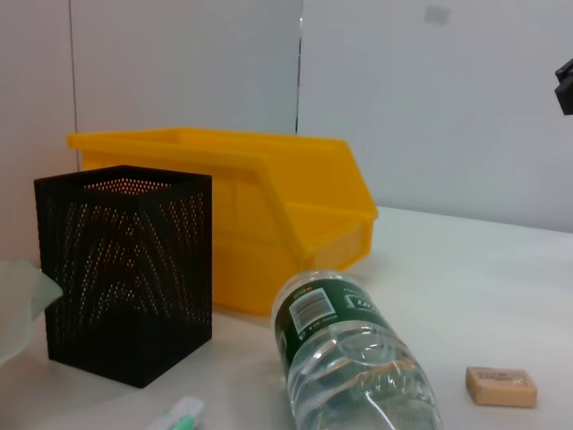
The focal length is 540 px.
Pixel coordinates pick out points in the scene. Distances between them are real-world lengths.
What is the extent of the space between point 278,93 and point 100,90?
1.060ft

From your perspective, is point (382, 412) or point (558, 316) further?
point (558, 316)

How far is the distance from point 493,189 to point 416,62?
0.201 metres

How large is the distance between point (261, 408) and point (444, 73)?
580 millimetres

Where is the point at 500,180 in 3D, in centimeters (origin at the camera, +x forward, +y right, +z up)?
(72.6, 29.1, 4.9)

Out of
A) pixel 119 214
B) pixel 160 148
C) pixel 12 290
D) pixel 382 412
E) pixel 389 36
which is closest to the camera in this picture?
pixel 382 412

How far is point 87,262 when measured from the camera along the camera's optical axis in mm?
300

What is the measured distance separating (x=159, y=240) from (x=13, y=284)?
0.308 feet

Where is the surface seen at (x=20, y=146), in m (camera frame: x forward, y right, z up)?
(0.461, -0.218, 0.059)

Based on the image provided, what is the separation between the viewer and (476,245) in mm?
611

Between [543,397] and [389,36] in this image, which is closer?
[543,397]

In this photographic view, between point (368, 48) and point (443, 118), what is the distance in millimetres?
145

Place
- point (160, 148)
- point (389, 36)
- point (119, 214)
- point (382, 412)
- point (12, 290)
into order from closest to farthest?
point (382, 412) < point (119, 214) < point (12, 290) < point (160, 148) < point (389, 36)

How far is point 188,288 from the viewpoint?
12.95 inches

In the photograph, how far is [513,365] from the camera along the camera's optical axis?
1.127 feet

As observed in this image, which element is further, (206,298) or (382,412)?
(206,298)

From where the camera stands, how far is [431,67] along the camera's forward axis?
0.740 meters

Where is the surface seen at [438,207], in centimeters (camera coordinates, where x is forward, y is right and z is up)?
(77.0, 22.2, 1.4)

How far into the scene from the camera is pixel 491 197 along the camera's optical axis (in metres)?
0.736

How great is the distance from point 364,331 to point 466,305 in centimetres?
22.6

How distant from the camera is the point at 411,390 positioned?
216 mm

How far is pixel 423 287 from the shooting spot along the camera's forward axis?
47.4 cm

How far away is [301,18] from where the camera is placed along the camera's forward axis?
809 millimetres
